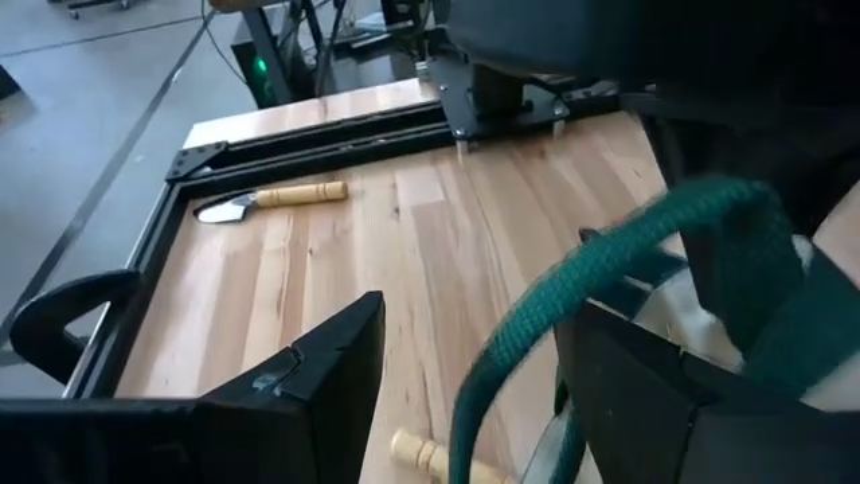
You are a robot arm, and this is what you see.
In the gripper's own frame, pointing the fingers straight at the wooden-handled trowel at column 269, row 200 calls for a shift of 180 mm to the left and 55 mm down.
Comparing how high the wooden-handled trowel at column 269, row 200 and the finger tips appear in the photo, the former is higher.
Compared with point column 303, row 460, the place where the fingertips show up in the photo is higher.
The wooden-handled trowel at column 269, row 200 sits 390 mm from the gripper's fingertips.
